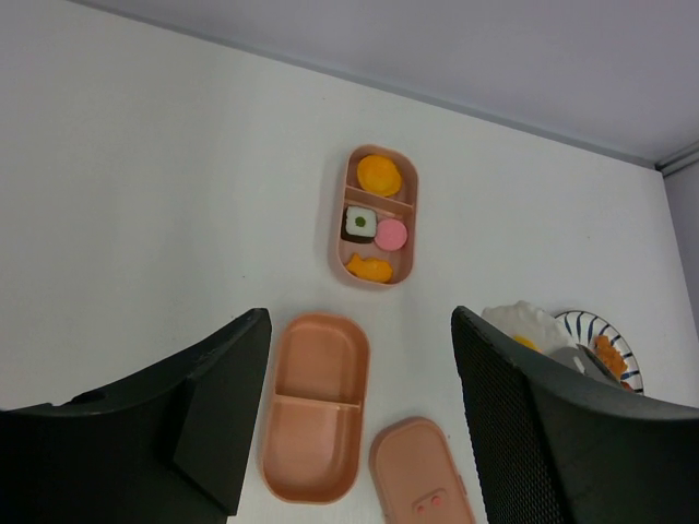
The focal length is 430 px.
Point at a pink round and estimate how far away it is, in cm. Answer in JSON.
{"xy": [391, 234], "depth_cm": 54.9}
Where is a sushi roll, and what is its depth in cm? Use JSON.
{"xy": [357, 218], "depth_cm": 53.6}
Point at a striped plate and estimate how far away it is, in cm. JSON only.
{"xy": [585, 326], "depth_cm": 63.6}
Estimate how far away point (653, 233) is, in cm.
76.6
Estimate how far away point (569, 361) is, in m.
0.286
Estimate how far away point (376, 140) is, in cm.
61.8
